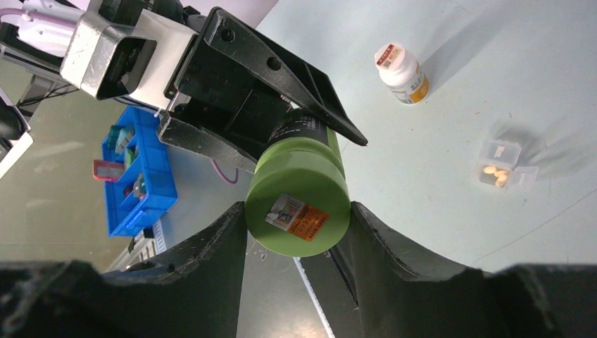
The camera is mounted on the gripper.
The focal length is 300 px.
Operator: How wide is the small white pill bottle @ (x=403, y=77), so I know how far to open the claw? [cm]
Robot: 4.8 cm
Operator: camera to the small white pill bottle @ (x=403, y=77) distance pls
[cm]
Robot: 39.1 cm
